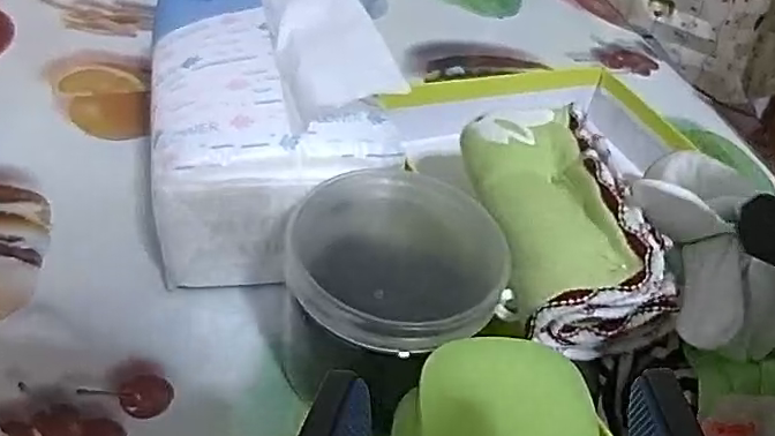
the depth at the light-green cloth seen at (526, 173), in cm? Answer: Somewhere near 25.9 cm.
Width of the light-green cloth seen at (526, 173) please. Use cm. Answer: It's about 3.7 cm across.
